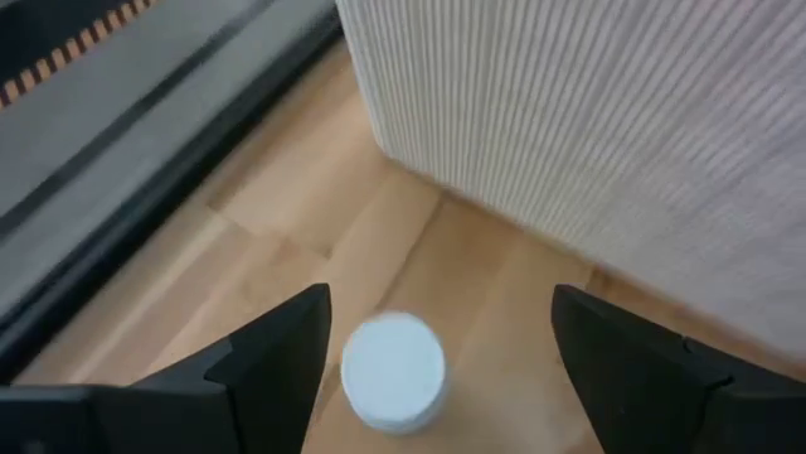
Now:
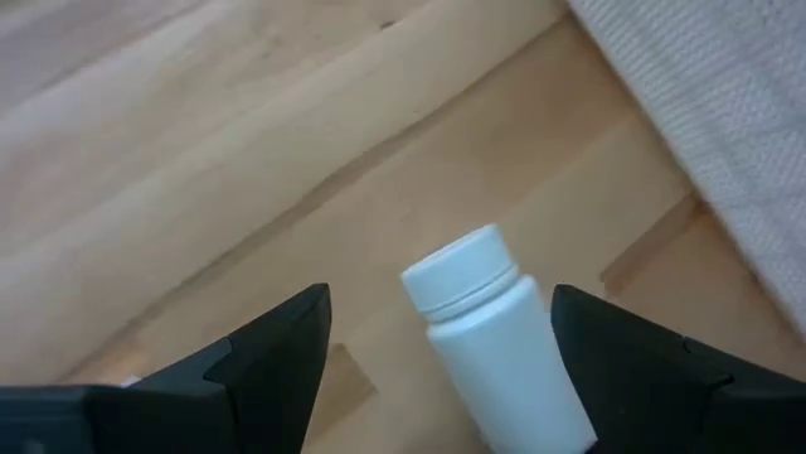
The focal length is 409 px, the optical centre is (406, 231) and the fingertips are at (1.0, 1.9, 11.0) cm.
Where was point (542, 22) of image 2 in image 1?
[429, 205]
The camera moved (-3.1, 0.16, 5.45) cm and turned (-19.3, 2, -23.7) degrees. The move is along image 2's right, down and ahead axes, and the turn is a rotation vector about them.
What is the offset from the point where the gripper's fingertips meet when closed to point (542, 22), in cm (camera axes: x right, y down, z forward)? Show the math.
Match in image 1: (429, 205)
Lens distortion: small
Corrected for the turn = (429, 205) rotated by (19.3, -2, 23.7) degrees = (455, 72)
Parallax in x = 455 - 542 = -87 px
Pixels from centre = 455 - 406 = 49 px
Depth = (focal length × move right - pixels from centre × move ahead) / parallax = (409 × (-3.1) - 49 × 5.45) / (-87) = (-1267.9 - 267.05) / (-87) = -1534.95 / (-87) = 17.6 cm
Right of the camera = (x - centre x) × depth / focal length = (542 - 406) × 17.6 / 409 = 5.9 cm
Down from the camera = (y - centre y) × depth / focal length = (22 - 231) × 17.6 / 409 = -9.0 cm
From the fingertips = (right, down, depth) - fingertips = (5.9, -9.0, 17.6) - (1.0, 1.9, 11.0) = (4.9, -10.9, 6.6) cm
Between the fingers? no
